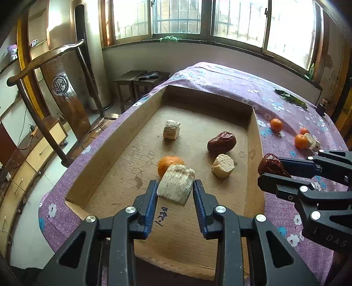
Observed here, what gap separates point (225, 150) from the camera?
195 millimetres

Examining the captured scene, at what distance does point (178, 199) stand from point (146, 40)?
1659 mm

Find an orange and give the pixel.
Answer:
(167, 165)

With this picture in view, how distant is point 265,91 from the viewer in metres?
0.439

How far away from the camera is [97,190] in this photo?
0.508 feet

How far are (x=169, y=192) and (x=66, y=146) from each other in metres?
1.754

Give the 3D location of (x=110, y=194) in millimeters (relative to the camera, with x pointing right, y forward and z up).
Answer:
(-85, 154, -59)

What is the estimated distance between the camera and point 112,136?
0.571ft

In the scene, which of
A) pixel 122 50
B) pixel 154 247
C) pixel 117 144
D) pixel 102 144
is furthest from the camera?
pixel 122 50

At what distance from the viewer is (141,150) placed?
20.5 cm

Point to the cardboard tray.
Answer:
[123, 131]

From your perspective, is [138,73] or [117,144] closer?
[117,144]

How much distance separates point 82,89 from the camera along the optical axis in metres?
1.385

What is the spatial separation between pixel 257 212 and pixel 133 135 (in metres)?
0.216

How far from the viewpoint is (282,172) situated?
9.8cm

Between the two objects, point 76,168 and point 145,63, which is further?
point 145,63

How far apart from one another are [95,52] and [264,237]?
76.43 inches

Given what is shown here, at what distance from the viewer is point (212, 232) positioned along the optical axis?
2.57 inches

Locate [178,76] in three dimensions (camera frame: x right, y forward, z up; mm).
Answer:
(10, 422, 250)
